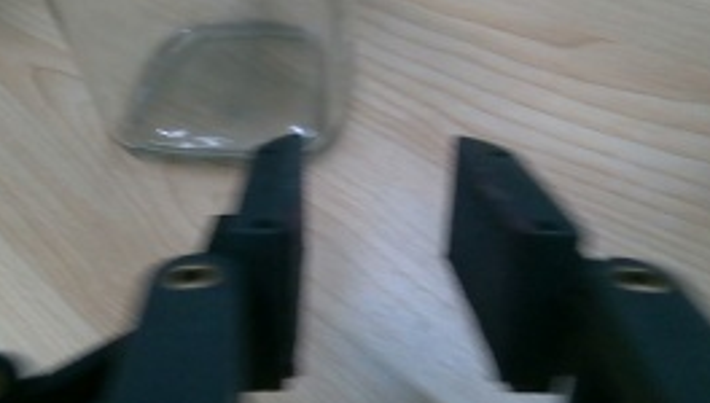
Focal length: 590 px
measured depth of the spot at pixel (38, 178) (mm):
165
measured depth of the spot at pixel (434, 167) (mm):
164
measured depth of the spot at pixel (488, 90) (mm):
184
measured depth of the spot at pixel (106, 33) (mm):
148
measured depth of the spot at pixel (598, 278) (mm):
72
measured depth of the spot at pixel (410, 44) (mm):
201
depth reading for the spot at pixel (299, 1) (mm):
145
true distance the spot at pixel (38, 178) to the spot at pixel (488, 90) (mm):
138
